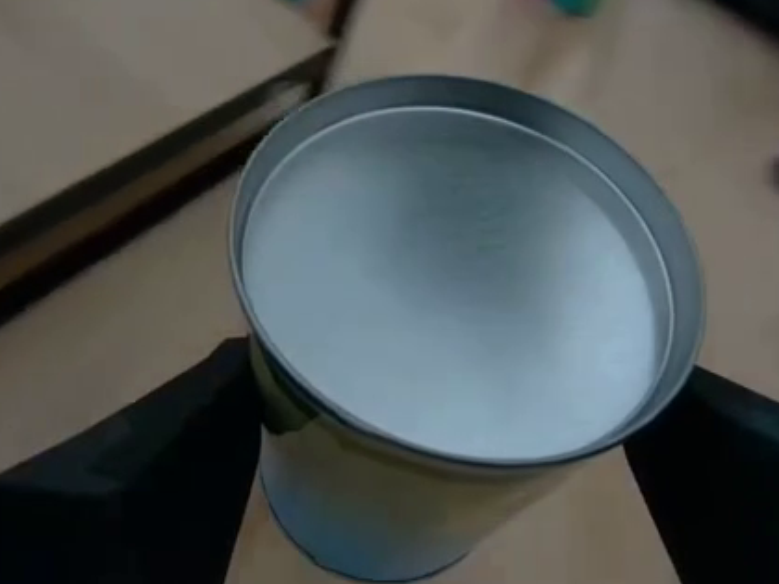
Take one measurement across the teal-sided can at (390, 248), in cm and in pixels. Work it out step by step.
Physical span ≈ 6.4 cm
Edges: (293, 115), (559, 479)
Apparent span = √((559 - 293)² + (479 - 115)²) = 451 px
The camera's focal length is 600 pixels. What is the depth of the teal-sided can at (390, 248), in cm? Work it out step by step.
Distance = focal length × physical span / apparent span = 600 × 6.4 / 451 = 8.5 cm
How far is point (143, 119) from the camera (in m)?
0.193
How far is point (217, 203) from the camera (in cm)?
23.7
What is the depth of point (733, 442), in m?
0.073
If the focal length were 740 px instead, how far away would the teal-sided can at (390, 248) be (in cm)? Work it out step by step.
Distance = focal length × physical span / apparent span = 740 × 6.4 / 451 = 10.5 cm
